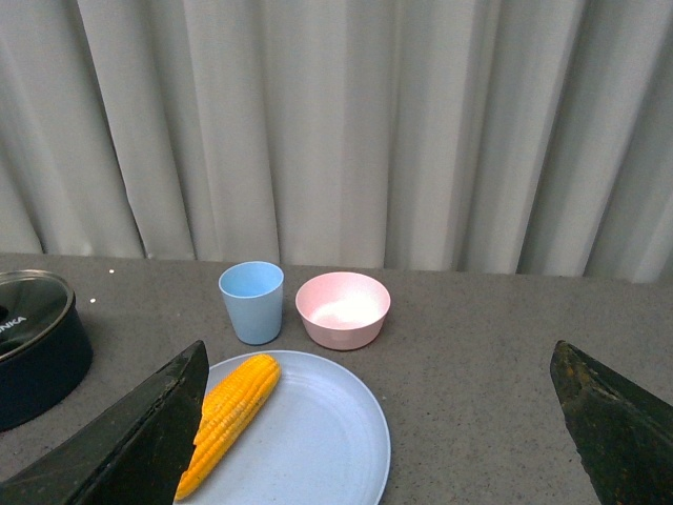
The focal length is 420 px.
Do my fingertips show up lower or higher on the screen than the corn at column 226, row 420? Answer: The fingertips are higher in the shot.
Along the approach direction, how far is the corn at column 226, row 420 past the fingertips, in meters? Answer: I'd say 0.18 m.
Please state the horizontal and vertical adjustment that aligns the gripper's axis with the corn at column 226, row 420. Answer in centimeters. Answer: You'd move 11 cm to the left and 25 cm down.
